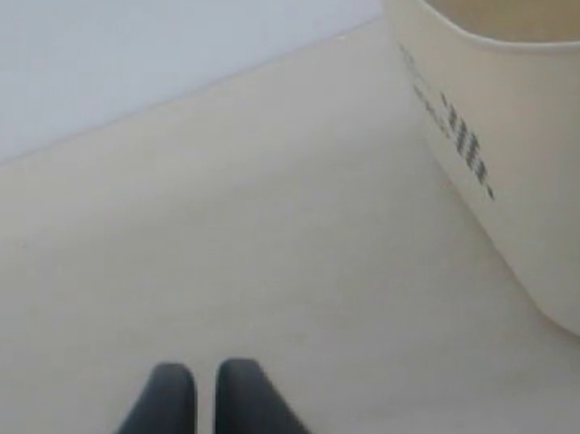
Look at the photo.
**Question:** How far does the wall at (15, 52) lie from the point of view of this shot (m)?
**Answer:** 0.653m, roughly.

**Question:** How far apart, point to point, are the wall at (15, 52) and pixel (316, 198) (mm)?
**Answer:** It's about 315mm.

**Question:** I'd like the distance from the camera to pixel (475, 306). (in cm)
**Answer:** Estimated at 38.8cm.

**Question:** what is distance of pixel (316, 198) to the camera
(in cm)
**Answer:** Maybe 50.2cm.

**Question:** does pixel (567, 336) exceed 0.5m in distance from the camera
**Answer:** no

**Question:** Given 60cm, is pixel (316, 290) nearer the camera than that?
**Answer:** yes

